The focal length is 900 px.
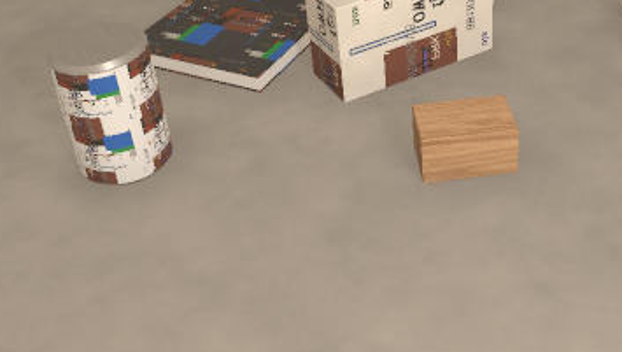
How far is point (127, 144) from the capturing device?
690 millimetres

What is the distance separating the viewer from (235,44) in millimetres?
842

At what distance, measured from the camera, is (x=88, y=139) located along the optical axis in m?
0.687

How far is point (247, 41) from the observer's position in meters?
0.845
